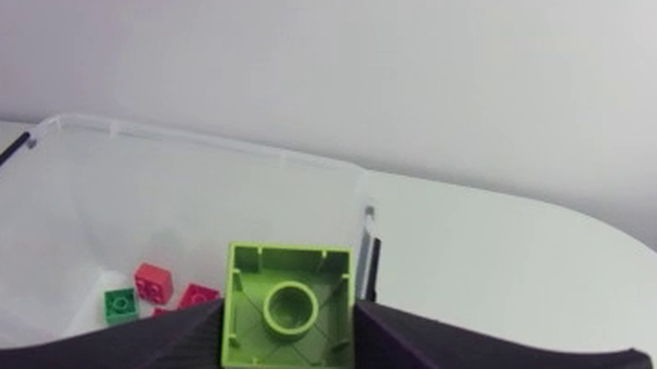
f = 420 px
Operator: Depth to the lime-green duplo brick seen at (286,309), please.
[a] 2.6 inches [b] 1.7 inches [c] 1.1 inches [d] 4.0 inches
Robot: [d] 4.0 inches
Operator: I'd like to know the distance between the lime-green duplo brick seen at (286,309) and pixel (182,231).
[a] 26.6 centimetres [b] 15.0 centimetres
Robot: [a] 26.6 centimetres
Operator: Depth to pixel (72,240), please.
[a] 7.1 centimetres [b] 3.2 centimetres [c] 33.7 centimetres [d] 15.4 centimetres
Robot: [c] 33.7 centimetres
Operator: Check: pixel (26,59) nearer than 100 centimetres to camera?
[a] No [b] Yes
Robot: [b] Yes
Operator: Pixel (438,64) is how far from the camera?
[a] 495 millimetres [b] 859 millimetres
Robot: [a] 495 millimetres
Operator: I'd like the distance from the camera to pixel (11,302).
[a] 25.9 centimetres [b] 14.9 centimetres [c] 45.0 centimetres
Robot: [a] 25.9 centimetres
